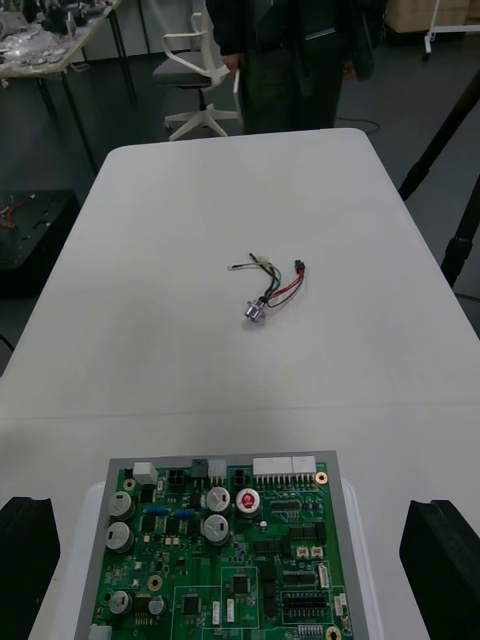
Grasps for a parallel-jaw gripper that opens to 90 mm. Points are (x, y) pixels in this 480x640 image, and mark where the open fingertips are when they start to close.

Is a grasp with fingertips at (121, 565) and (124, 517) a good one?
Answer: No

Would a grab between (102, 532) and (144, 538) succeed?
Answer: Yes

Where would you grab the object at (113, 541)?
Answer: [[85, 544], [158, 535]]

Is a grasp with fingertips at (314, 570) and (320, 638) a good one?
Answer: Yes

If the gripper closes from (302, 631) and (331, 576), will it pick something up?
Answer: No

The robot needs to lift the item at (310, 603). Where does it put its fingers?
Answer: [[302, 577], [309, 631]]

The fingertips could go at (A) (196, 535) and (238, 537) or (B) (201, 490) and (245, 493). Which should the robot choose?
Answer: A

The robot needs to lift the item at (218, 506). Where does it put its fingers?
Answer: [[218, 485], [220, 555]]

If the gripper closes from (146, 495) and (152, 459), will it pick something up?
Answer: Yes

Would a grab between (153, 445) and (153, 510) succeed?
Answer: Yes

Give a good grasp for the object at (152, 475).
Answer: [[131, 482], [165, 474]]

